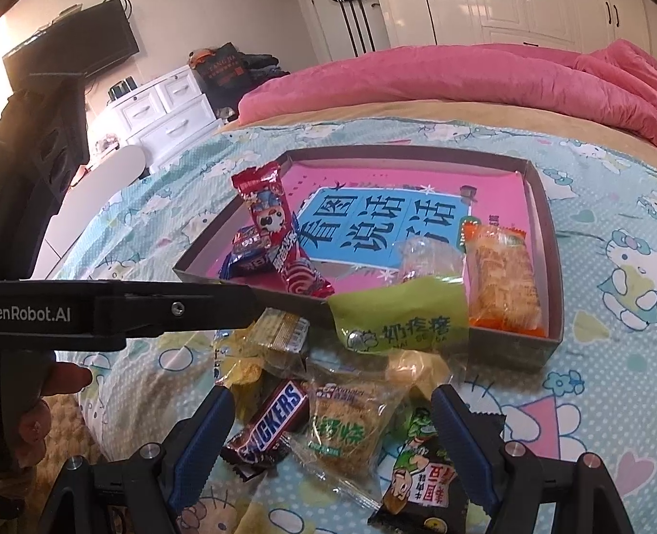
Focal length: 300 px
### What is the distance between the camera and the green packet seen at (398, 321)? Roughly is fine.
0.15 m

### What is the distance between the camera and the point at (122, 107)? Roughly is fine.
1.00 m

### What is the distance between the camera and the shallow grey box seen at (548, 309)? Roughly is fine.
0.15 m

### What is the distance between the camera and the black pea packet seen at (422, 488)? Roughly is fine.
0.10 m

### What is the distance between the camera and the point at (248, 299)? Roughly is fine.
0.12 m

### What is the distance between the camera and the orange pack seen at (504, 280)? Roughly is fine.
0.16 m

